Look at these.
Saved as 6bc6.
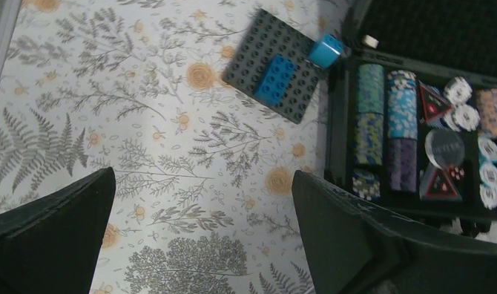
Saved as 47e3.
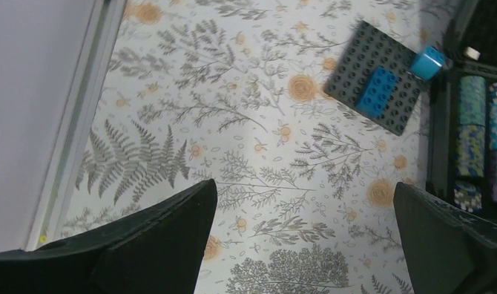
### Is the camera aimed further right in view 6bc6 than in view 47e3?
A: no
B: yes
B

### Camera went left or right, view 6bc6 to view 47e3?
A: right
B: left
B

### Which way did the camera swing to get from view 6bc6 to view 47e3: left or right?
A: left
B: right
A

